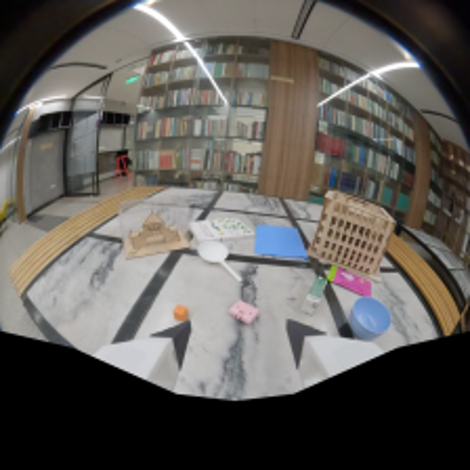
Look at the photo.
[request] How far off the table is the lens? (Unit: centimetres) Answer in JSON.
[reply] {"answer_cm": 38.5}
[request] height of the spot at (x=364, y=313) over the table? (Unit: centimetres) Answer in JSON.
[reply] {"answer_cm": 2.8}
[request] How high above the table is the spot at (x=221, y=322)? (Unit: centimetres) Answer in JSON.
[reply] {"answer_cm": 0.0}
